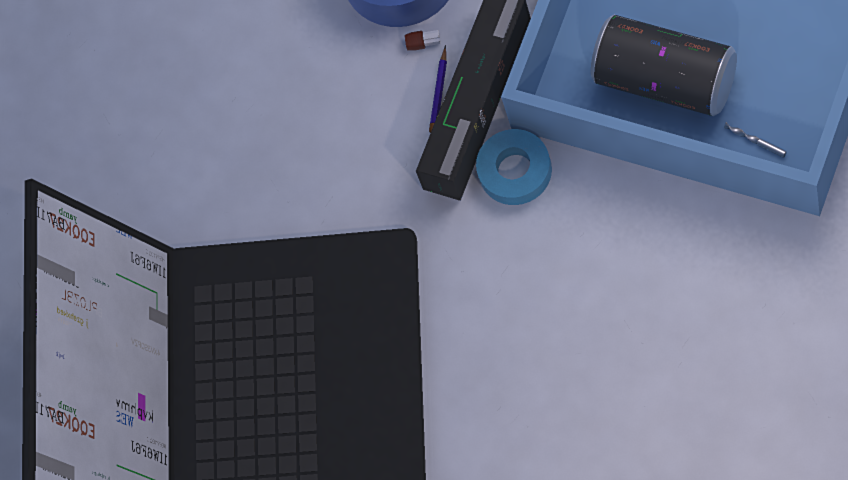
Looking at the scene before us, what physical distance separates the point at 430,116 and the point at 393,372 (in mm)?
258

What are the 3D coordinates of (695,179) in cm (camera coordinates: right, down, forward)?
(24.9, -5.5, 309.0)

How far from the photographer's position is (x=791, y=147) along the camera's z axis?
10.134 ft

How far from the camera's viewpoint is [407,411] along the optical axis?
304.3 centimetres

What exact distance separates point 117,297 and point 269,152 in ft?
0.746

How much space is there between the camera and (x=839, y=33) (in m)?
3.122

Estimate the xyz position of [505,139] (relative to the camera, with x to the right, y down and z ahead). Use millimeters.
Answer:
(75, -93, 3116)

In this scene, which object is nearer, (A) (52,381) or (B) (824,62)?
(A) (52,381)

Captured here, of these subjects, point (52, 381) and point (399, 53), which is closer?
point (52, 381)

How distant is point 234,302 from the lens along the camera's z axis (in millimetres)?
3106

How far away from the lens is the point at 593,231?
3091mm

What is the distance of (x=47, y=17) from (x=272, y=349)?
16.64 inches

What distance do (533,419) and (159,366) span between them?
0.344 meters

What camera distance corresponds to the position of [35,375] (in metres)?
2.907

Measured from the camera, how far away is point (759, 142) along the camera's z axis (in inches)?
121.59

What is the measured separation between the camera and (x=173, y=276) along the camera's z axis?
10.249ft
